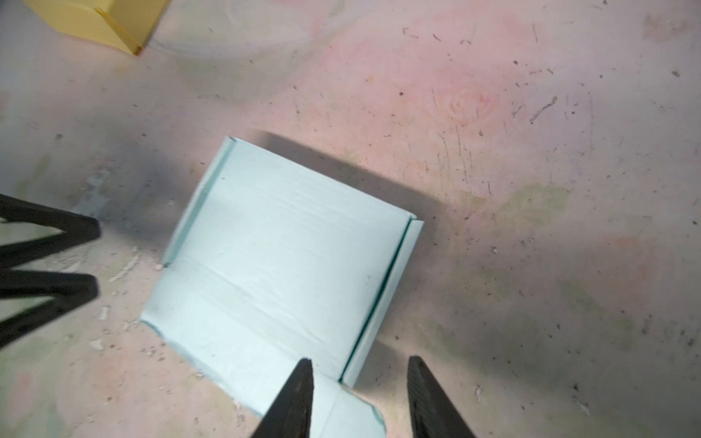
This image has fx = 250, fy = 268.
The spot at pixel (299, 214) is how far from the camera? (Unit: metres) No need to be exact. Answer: 0.17 m
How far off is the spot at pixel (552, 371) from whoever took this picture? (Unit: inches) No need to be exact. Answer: 6 in
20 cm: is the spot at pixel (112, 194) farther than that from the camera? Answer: yes
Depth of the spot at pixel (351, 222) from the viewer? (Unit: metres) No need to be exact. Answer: 0.16 m
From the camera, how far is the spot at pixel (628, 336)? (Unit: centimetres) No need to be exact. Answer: 16 cm
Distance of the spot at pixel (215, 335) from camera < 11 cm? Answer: no
